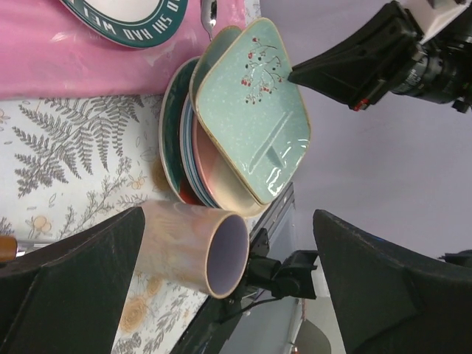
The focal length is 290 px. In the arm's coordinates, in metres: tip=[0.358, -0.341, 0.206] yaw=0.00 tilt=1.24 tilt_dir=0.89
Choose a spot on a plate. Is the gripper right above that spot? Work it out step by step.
Plate: pixel (144, 23)
Going straight down, the gripper lands at: (36, 195)
Error right in the picture: about 0.100 m
Error up in the picture: about 0.175 m
Picture right, in the arm's axes = (cos(yaw), sin(yaw)) = (cos(0.00), sin(0.00)) = (1.000, 0.000)
Picture up, in the arm's axes = (-sin(yaw), cos(yaw)) = (0.000, 1.000)
Move = error right * picture right + error up * picture up = 0.100 * (1.000, 0.000) + 0.175 * (0.000, 1.000) = (0.100, 0.175) m
New position = tip + move = (0.358, -0.341) + (0.100, 0.175) = (0.458, -0.166) m
Distance to move = sqrt(0.100^2 + 0.175^2) = 0.202 m
Lined up (within 0.02 m)? 0.202 >= 0.02, so no
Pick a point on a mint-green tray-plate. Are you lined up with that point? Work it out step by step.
Mint-green tray-plate: pixel (251, 110)
Going straight down, the gripper lands at: (36, 195)
Error right in the picture: about 0.183 m
Error up in the picture: about 0.089 m
Picture right, in the arm's axes = (cos(yaw), sin(yaw)) = (cos(0.00), sin(0.00)) = (1.000, 0.000)
Picture up, in the arm's axes = (-sin(yaw), cos(yaw)) = (0.000, 1.000)
Move = error right * picture right + error up * picture up = 0.183 * (1.000, 0.000) + 0.089 * (0.000, 1.000) = (0.183, 0.089) m
New position = tip + move = (0.358, -0.341) + (0.183, 0.089) = (0.541, -0.252) m
Distance to move = sqrt(0.183^2 + 0.089^2) = 0.203 m
Lined up (within 0.02 m)? 0.203 >= 0.02, so no
